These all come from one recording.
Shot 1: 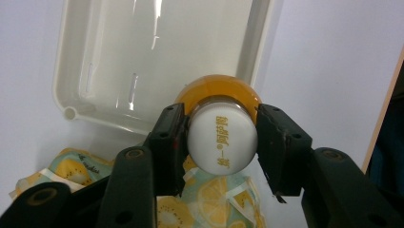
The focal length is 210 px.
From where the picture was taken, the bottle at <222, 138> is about 9 centimeters away.
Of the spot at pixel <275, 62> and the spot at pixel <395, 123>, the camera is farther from the spot at pixel <395, 123>.
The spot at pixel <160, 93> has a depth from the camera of 25 centimeters.
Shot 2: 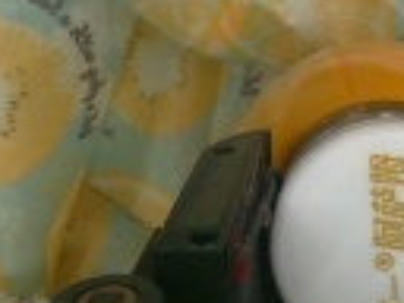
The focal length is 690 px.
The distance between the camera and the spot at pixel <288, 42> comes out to 17 centimeters.
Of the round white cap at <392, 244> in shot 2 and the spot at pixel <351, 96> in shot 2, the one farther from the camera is the spot at pixel <351, 96> in shot 2.
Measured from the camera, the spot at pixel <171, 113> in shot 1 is 10 centimeters away.
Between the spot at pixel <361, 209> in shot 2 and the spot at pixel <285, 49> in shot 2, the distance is 9 centimeters.
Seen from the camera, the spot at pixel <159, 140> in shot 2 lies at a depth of 24 centimeters.
